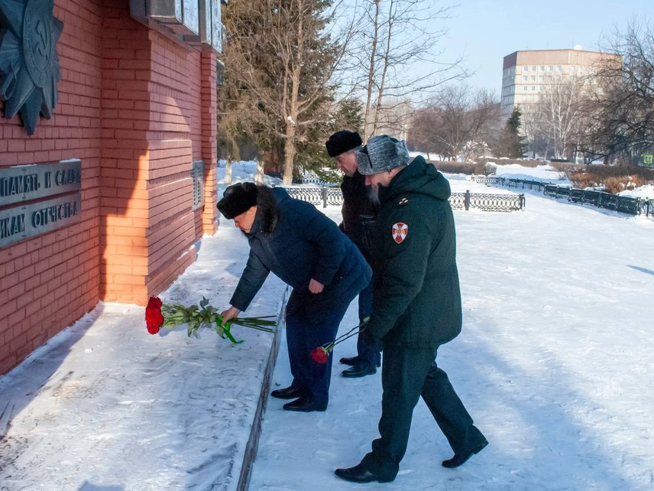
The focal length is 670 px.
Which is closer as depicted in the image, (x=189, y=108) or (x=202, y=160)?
(x=189, y=108)

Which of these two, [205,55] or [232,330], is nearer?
[232,330]

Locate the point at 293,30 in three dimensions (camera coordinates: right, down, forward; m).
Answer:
(-1.20, -7.58, 23.72)

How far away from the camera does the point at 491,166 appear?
4596 cm

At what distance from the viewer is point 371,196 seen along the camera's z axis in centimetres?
481

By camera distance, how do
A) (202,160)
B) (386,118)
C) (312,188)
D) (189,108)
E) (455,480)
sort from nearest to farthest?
1. (455,480)
2. (189,108)
3. (202,160)
4. (312,188)
5. (386,118)

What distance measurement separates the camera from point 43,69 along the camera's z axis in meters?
3.96

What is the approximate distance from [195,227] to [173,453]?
20.3 ft

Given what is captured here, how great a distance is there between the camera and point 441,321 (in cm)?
315

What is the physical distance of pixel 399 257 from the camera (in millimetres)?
2985

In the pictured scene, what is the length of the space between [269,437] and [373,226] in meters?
1.77

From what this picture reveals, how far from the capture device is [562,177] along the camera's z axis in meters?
39.6

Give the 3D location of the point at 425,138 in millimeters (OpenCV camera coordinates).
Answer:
(8760, -9578, 59832)

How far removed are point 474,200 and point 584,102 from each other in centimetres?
1573

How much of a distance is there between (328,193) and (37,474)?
18.2 m

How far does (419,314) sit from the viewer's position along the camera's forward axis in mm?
3112

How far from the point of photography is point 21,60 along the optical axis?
12.2 feet

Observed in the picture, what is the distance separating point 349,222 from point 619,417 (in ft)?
7.47

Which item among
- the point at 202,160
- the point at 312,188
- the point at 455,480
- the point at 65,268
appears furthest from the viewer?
the point at 312,188

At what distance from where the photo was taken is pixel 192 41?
6.48 metres

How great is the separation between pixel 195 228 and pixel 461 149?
5159cm

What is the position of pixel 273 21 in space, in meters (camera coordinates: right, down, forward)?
(-1.88, -7.93, 23.70)

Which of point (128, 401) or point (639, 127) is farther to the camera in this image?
point (639, 127)
